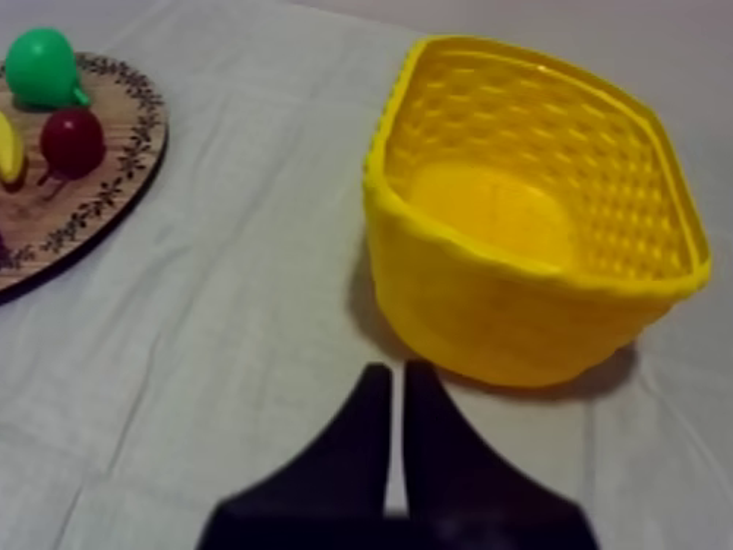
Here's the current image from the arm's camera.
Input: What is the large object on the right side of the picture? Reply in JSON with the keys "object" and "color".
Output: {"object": "basket", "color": "yellow"}
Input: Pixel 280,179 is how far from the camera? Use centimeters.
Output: 39.0 cm
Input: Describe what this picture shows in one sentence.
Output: An empty yellow basket sits on a pale cloth in front of a dark gripper, with part of a round wooden board holding toy fruit at the left.
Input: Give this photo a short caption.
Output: Yellow basket and toy fruit on cloth
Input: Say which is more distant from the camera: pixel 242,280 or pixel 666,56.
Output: pixel 666,56
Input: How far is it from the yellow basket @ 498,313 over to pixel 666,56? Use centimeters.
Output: 47.3 cm
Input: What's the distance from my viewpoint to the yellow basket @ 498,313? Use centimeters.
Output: 24.6 cm
